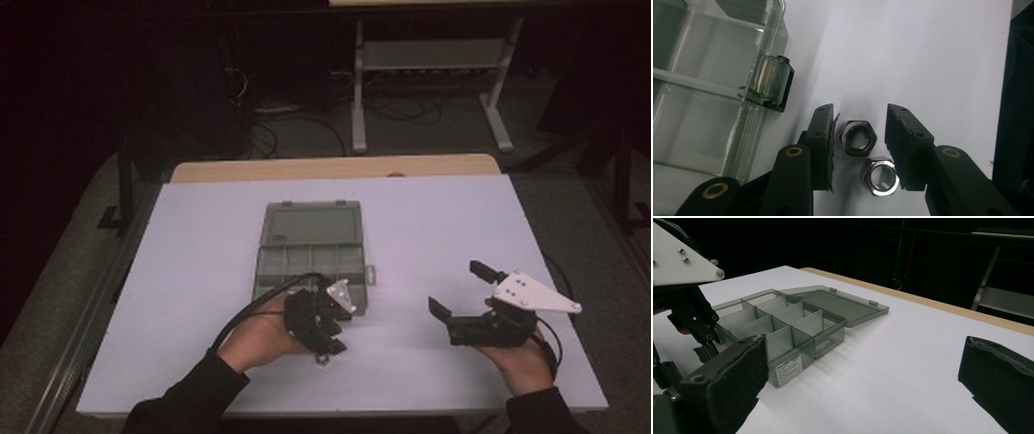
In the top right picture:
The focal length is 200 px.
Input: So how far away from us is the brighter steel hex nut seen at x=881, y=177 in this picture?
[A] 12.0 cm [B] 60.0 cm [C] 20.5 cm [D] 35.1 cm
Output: [A]
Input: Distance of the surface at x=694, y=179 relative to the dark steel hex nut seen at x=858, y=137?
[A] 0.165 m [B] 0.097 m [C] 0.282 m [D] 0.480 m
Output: [B]
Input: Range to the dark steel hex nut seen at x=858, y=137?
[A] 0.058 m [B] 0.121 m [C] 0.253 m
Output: [B]
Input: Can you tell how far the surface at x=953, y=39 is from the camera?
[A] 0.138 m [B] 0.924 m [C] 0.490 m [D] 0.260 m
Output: [A]
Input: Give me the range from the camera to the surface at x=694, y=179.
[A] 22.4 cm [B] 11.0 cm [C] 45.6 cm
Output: [B]
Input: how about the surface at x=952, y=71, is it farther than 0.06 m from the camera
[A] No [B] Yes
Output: [B]
